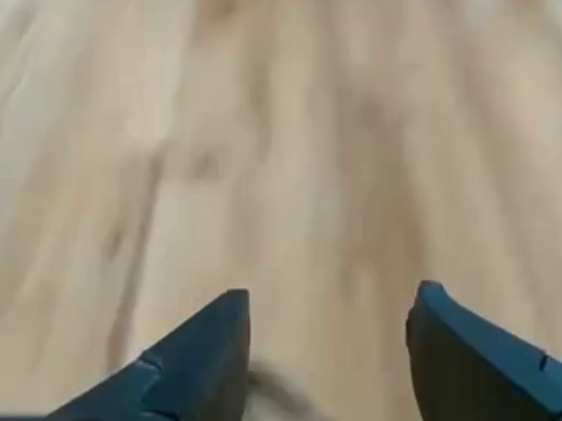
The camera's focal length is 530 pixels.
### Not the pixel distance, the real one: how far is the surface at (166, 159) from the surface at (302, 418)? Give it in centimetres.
About 19.9 cm.

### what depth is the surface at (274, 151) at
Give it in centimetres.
Somewhere near 37.4 cm.

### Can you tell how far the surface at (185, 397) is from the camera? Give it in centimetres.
Estimated at 6.3 cm.

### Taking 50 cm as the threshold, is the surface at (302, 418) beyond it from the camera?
No.

